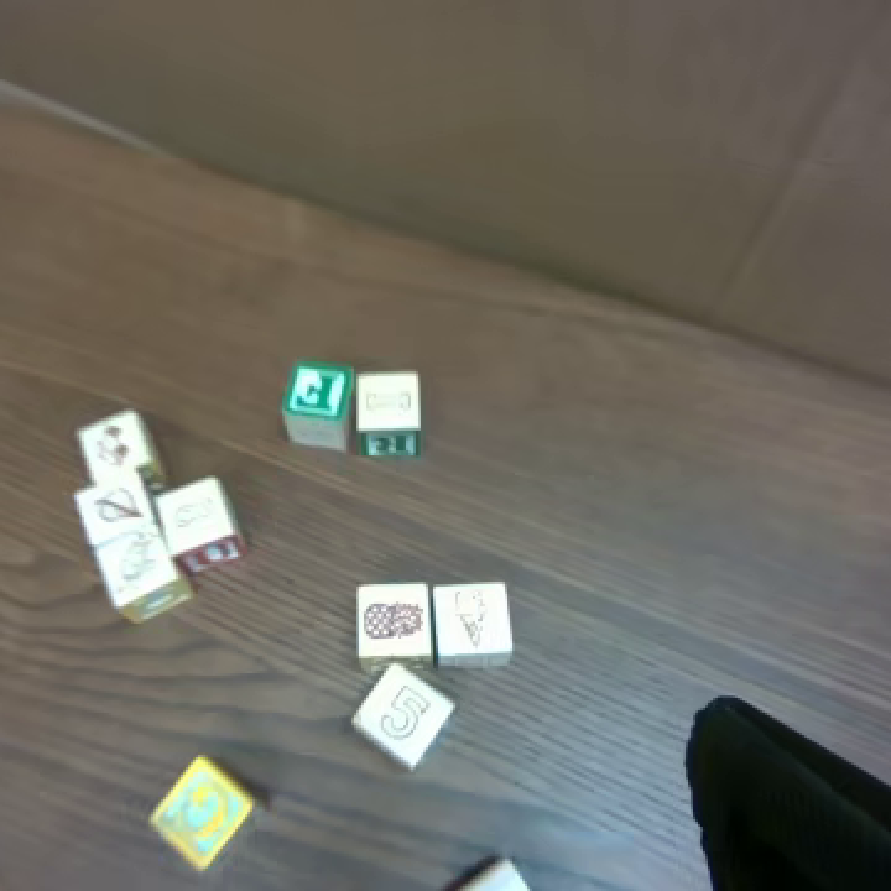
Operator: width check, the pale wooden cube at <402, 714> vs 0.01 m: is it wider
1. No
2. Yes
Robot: 2
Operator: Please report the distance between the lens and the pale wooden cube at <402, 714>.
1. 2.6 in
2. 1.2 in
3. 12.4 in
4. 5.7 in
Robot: 3
